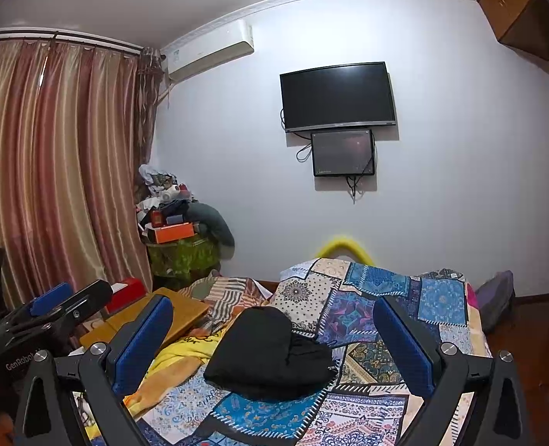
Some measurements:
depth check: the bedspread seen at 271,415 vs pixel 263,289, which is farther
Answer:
Probably pixel 263,289.
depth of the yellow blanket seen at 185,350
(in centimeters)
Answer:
It's 52.1 centimeters away.
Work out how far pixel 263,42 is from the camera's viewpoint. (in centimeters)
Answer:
About 145.5 centimeters.
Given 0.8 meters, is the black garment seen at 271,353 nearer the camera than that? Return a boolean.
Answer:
True
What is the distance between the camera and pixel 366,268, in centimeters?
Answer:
It's about 88.7 centimeters away.
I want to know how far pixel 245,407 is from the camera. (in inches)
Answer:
14.6 inches, roughly.
